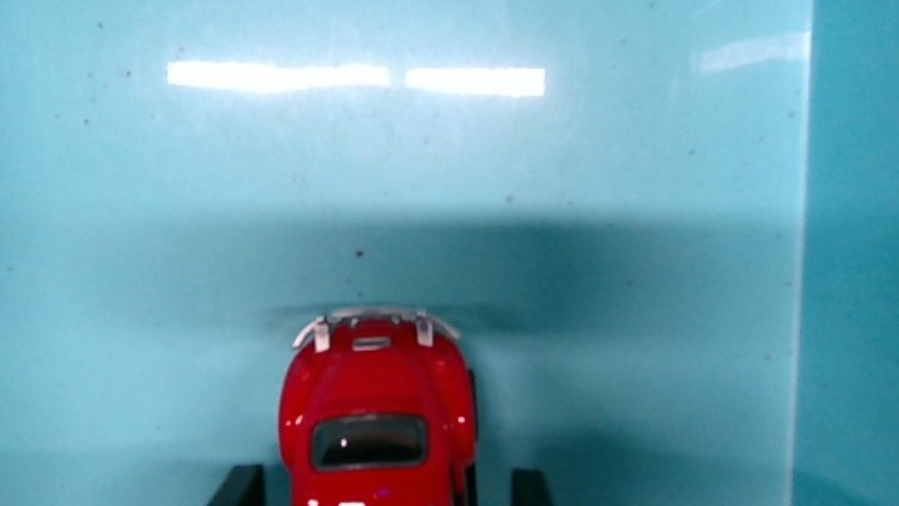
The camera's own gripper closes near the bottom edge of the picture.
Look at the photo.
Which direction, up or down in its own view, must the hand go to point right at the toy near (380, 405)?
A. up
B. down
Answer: A. up
